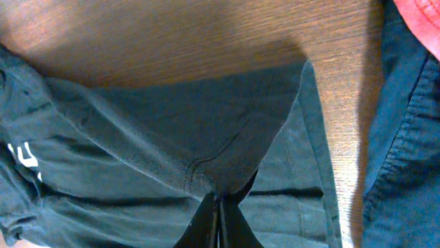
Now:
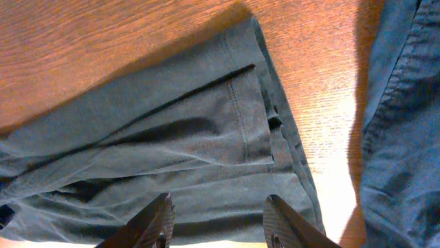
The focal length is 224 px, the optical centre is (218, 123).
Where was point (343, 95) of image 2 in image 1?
[346, 162]
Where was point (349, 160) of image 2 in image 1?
[351, 224]
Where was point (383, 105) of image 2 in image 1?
[382, 178]
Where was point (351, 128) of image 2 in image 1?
[353, 193]
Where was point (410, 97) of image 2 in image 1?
[406, 175]
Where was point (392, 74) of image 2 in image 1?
[389, 152]
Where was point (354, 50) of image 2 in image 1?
[356, 125]
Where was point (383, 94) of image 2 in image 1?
[382, 167]
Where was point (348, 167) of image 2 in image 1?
[350, 230]
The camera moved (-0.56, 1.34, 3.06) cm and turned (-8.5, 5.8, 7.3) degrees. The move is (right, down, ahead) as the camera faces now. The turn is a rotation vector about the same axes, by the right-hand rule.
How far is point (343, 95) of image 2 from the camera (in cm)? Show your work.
Same point in image 1: (346, 162)
Lens distortion: small
Without the rotation = (346, 162) rotated by (8.5, -5.8, -7.3) degrees = (318, 113)
Shift in x = 318 - 343 = -25 px
Pixels from centre = 318 - 218 = 100 px
Depth = (focal length * move right - pixels from centre * move ahead) / shift = (224 * (-0.56) - 100 * 3.06) / (-25) = (-125.44 - 306) / (-25) = -431.44 / (-25) = 17.3 cm
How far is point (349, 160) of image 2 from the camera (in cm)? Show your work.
Same point in image 1: (351, 224)
Lens distortion: small
Without the rotation = (351, 224) rotated by (8.5, -5.8, -7.3) degrees = (325, 168)
Shift in x = 325 - 349 = -24 px
Pixels from centre = 325 - 218 = 107 px
Depth = (focal length * move right - pixels from centre * move ahead) / shift = (224 * (-0.56) - 107 * 3.06) / (-24) = (-125.44 - 327.42) / (-24) = -452.86 / (-24) = 18.9 cm
